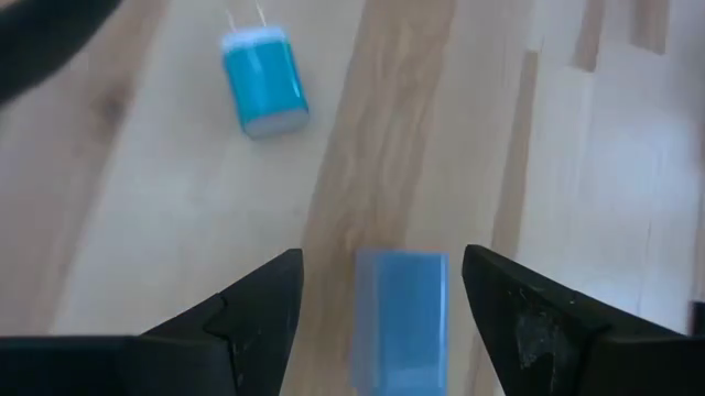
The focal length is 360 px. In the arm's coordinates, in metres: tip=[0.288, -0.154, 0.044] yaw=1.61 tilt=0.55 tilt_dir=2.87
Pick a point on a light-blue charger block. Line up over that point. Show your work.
Light-blue charger block: pixel (258, 55)
Spot straight below the gripper: (377, 263)
Error right in the picture ≈ -0.043 m
Error up in the picture ≈ 0.080 m
Picture right, in the arm's axes = (cos(yaw), sin(yaw)) = (cos(1.61), sin(1.61)) = (-0.039, 0.999)
Picture up, in the arm's axes = (-sin(yaw), cos(yaw)) = (-0.999, -0.039)
Move = error right × picture right + error up × picture up = -0.043 × (-0.039, 0.999) + 0.080 × (-0.999, -0.039) = (-0.078, -0.046) m
Target = tip + move = (0.288, -0.154) + (-0.078, -0.046) = (0.210, -0.200) m
Distance to move = √((-0.078)² + (-0.046)²) = 0.091 m
Lined up to begin with (within 0.02 m)? 0.091 ≥ 0.02, so no
